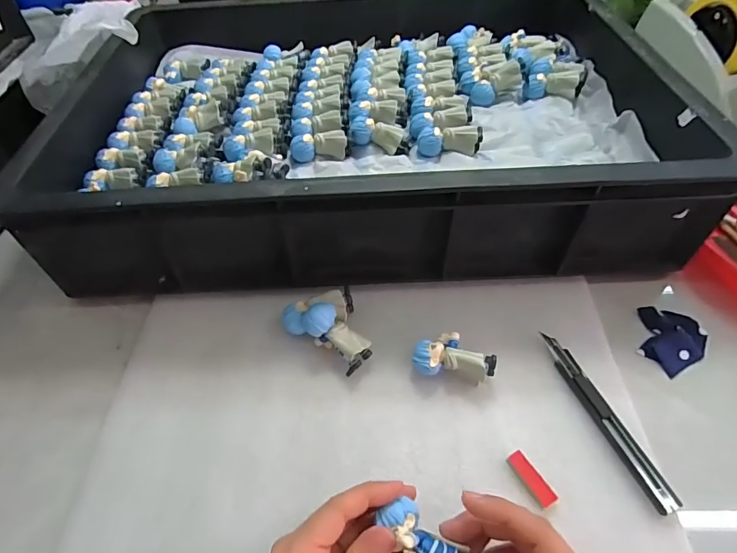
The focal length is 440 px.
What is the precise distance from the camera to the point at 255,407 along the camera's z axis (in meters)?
0.347

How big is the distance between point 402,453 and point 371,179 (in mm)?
204

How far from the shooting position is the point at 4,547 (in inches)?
11.12

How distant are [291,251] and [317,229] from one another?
0.102 feet

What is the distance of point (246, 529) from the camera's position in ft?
0.971

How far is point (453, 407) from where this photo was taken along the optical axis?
1.134 feet

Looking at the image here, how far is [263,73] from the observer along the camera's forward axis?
1.725 feet

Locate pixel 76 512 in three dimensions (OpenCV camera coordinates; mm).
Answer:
(-203, 163, 297)

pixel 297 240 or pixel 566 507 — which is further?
pixel 297 240

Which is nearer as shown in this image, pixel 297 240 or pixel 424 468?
pixel 424 468

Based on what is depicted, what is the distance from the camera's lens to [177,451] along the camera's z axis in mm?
324

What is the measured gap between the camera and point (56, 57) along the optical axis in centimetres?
43.2

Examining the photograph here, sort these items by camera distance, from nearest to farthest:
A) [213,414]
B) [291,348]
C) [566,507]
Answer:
[566,507] < [213,414] < [291,348]

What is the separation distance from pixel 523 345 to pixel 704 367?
0.139 meters

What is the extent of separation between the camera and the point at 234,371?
369 mm

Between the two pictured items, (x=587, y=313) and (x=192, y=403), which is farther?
(x=587, y=313)

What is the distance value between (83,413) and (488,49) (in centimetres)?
58.2

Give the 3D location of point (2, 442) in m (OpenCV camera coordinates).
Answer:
(-0.285, 0.129, 0.331)

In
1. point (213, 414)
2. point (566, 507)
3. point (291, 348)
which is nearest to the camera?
point (566, 507)

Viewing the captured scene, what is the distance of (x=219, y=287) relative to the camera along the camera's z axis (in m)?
0.415

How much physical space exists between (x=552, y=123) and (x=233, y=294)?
0.377m

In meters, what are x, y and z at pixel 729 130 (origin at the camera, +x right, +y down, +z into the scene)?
(0.284, -0.116, 0.358)

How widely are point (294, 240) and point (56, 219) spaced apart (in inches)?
7.19
